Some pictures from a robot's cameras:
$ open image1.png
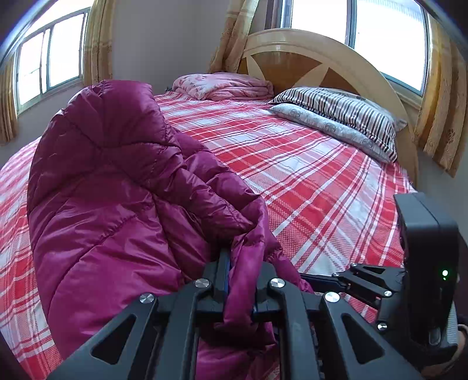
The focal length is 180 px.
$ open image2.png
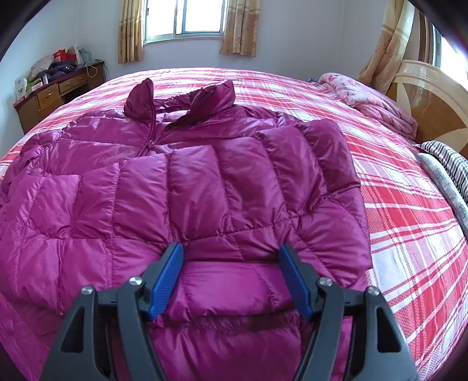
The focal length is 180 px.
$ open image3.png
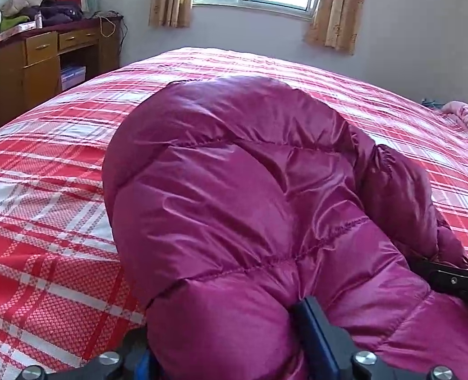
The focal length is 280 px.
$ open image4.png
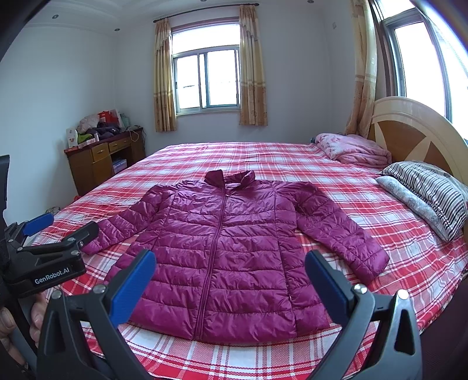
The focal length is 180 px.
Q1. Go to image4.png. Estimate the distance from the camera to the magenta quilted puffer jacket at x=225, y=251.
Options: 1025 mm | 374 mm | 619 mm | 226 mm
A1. 374 mm

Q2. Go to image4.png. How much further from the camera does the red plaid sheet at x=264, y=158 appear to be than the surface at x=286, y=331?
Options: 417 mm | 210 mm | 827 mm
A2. 827 mm

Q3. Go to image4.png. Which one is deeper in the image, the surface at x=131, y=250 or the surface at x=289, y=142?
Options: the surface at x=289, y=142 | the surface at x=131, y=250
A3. the surface at x=289, y=142

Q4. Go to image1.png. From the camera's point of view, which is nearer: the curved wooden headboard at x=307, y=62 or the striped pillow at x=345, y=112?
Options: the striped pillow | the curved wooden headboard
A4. the striped pillow

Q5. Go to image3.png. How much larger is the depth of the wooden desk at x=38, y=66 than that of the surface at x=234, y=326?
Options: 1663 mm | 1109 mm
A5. 1109 mm

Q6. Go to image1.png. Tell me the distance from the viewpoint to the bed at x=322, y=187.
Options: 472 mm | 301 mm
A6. 301 mm

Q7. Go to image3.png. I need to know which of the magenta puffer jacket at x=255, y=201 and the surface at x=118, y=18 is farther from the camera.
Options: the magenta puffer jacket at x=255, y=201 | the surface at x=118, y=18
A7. the surface at x=118, y=18

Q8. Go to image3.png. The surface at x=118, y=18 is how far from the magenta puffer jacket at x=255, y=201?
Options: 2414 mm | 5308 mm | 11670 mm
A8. 2414 mm

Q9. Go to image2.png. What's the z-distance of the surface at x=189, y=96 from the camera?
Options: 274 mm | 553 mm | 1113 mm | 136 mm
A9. 274 mm

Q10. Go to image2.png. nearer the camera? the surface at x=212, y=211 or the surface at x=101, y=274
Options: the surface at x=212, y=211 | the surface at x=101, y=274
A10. the surface at x=101, y=274

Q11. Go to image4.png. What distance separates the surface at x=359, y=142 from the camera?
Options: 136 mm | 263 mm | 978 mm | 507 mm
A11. 978 mm

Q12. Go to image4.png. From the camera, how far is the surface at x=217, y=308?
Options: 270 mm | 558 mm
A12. 270 mm

